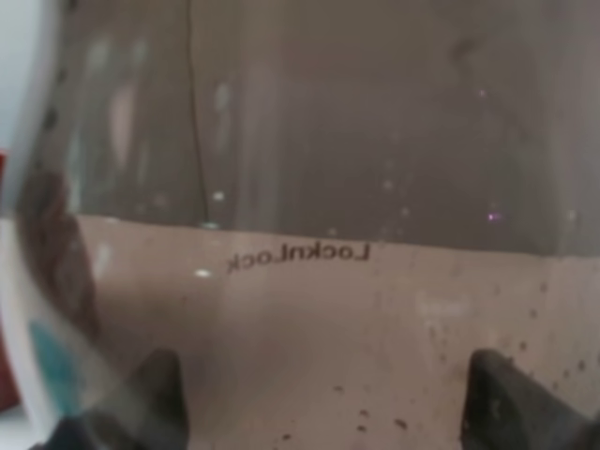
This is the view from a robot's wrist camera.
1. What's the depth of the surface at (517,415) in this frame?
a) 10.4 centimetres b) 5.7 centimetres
a
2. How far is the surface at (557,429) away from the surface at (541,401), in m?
0.006 metres
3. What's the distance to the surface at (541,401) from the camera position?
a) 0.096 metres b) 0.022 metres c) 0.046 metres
a
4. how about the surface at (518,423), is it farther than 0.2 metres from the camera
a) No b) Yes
a
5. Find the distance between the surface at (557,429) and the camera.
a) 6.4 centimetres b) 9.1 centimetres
b
